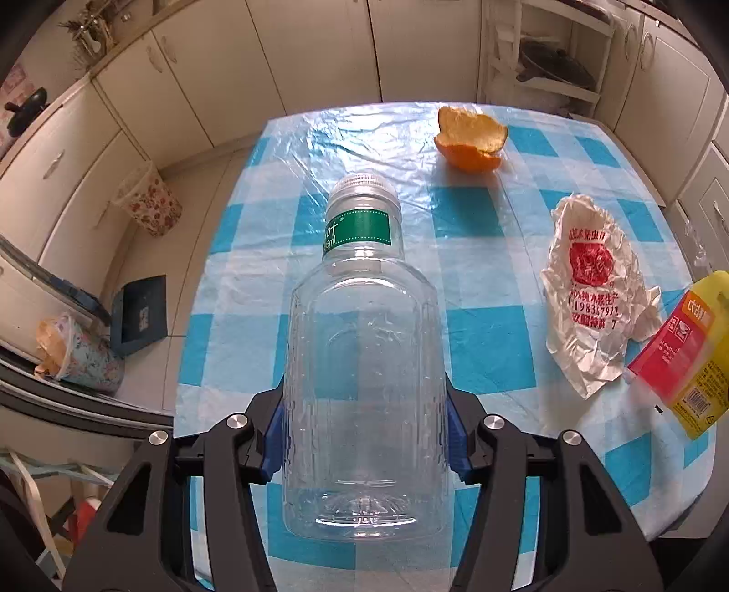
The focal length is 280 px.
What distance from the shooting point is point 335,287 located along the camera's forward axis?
9.5 cm

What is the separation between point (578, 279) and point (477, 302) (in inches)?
3.30

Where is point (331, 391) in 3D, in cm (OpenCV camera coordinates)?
(-0.9, 2.9, 8.1)

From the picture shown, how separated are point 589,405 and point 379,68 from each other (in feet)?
3.405

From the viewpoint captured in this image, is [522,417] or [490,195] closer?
[522,417]

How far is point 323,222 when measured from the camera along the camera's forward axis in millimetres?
212

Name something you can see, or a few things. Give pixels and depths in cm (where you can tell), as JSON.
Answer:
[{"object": "clear plastic bottle", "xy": [364, 364]}, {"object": "checked table", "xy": [482, 345], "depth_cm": 15.6}]

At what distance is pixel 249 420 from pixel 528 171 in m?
0.284

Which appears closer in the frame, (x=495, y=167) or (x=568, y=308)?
(x=568, y=308)

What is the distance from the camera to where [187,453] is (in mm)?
61

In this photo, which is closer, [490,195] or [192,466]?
[192,466]

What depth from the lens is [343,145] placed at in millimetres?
255

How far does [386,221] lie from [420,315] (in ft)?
0.164

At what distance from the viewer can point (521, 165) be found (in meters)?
0.219

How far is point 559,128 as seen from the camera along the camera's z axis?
9.62 inches

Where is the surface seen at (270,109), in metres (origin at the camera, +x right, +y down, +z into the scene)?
(-0.350, -0.714, 0.856)

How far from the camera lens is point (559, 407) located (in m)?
0.130

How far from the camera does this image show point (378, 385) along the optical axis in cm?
8.2
